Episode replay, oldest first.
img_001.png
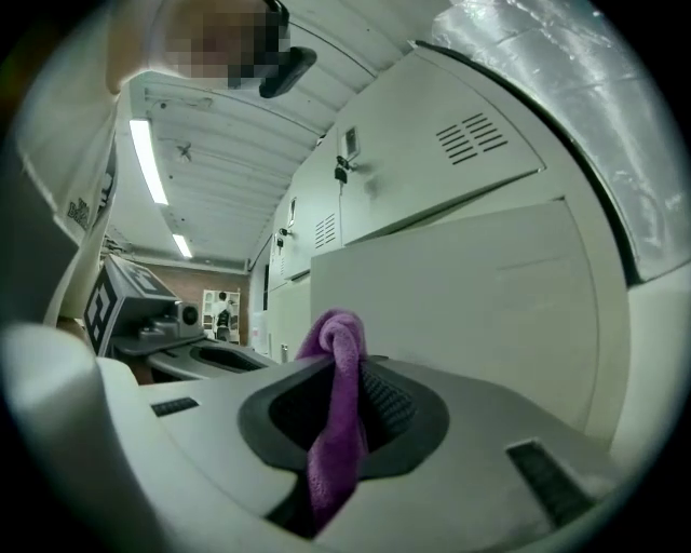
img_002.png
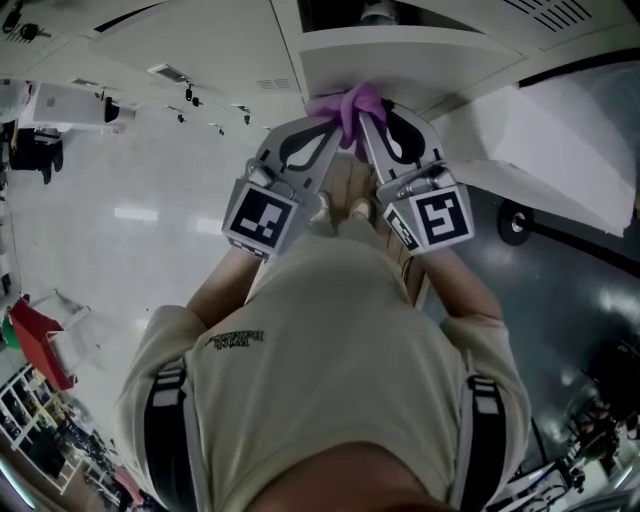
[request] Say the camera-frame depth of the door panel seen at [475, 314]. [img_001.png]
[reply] Approx. 9.5 cm
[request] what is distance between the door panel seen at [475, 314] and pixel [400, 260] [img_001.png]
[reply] Approx. 6.9 cm
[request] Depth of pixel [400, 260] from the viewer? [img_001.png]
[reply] Approx. 13.0 cm
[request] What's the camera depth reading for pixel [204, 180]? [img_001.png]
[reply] Approx. 147.6 cm
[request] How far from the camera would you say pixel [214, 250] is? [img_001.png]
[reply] Approx. 335.4 cm
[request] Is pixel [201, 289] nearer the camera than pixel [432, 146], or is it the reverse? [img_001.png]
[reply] Pixel [432, 146]
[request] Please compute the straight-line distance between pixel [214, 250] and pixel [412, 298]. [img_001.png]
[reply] Approx. 464.2 cm
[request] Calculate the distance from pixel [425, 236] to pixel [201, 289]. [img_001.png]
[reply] Approx. 525.5 cm
